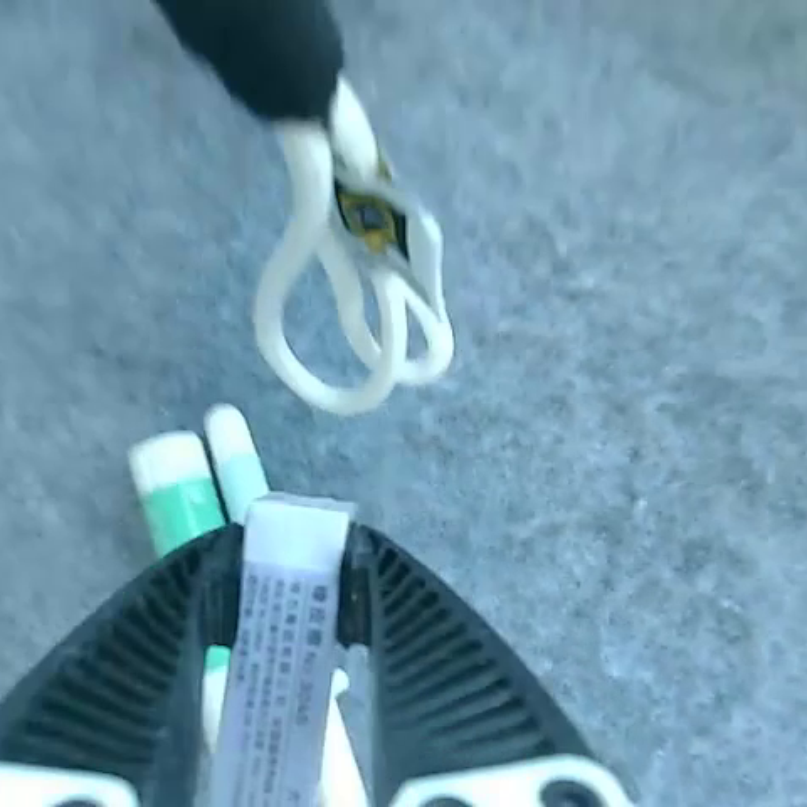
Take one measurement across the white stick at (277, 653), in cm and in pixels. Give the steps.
Physical size ≈ 1.6 cm
Opposite edges: (234, 647), (333, 661)
Size in the image = √((333 − 234)² + (661 − 647)²) = 100 px
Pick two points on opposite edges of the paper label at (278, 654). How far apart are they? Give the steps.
Physical size ≈ 1.6 cm
Opposite edges: (234, 648), (335, 662)
Size in the image = √((335 − 234)² + (662 − 648)²) = 102 px
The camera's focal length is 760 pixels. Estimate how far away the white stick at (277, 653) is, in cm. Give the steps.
Distance = focal length × physical size / size in the image = 760 × 1.6 / 100 = 12.2 cm
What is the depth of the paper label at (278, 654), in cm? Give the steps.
Distance = focal length × physical size / size in the image = 760 × 1.6 / 102 = 11.9 cm
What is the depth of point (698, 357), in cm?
19.4
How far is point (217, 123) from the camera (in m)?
0.225
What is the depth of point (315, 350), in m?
0.210
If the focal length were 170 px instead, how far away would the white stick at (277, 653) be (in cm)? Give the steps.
Distance = focal length × physical size / size in the image = 170 × 1.6 / 100 = 2.7 cm
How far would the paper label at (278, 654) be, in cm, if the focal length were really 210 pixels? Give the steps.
Distance = focal length × physical size / size in the image = 210 × 1.6 / 102 = 3.3 cm
